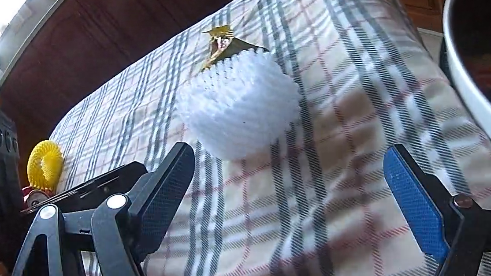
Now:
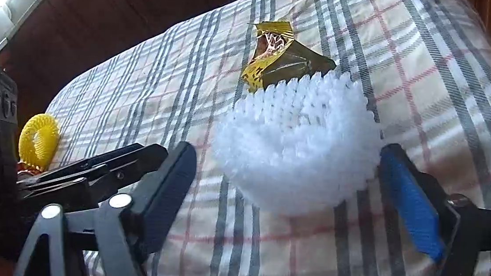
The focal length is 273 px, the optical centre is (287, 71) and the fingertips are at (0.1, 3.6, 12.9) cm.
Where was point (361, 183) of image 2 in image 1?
[286, 125]
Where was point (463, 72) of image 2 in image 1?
[359, 36]
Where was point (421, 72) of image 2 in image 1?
[330, 44]
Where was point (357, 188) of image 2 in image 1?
[284, 129]
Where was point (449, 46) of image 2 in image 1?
[349, 20]
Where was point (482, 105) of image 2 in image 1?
[373, 56]
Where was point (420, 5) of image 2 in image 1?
out of view
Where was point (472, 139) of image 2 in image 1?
[365, 81]
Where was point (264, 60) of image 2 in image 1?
[215, 56]
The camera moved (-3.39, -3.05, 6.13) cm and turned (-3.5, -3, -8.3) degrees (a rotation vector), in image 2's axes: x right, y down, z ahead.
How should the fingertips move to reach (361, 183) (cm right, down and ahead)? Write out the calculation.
Same point in image 1: (286, 125)
Lens distortion: too large to triangulate
Depth ~ 11.8 cm
Right of the camera ~ 3.5 cm
Down from the camera ~ 5.3 cm
Offset = (right, down, depth) - fingertips = (3.5, 5.3, 11.8) - (0.1, 3.6, 12.9) = (3.4, 1.7, -1.1) cm
Between the fingers? maybe
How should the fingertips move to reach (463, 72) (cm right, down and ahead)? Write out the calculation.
Same point in image 1: (359, 36)
Lens distortion: too large to triangulate
Depth ~ 13.6 cm
Right of the camera ~ 10.4 cm
Down from the camera ~ 0.1 cm
Offset = (right, down, depth) - fingertips = (10.4, 0.1, 13.6) - (0.1, 3.6, 12.9) = (10.3, -3.5, 0.7) cm
Between the fingers? no
